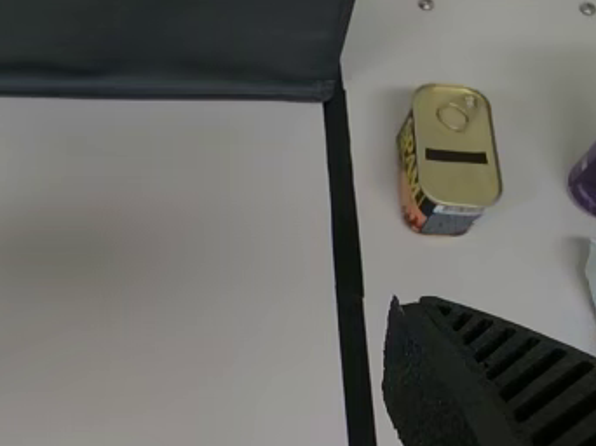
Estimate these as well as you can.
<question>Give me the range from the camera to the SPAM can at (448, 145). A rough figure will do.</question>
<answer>about 0.47 m</answer>
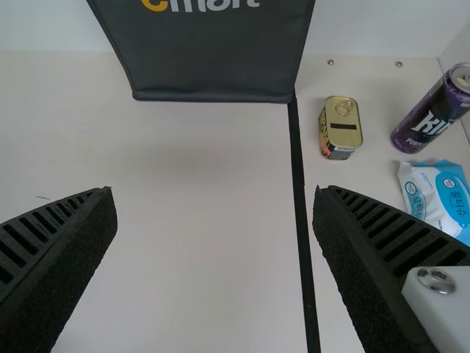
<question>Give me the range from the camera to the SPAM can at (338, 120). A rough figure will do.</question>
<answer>about 0.47 m</answer>
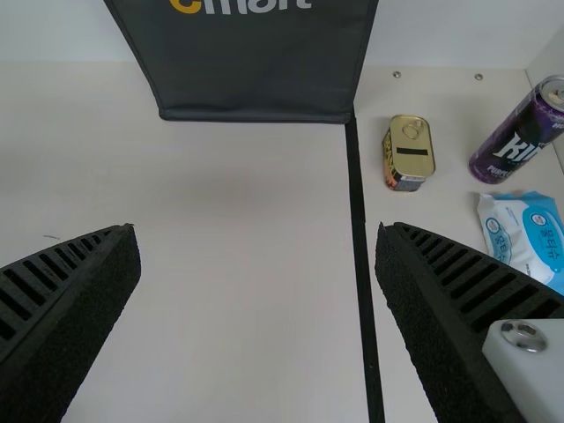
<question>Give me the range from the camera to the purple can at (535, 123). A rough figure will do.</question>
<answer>about 0.39 m</answer>
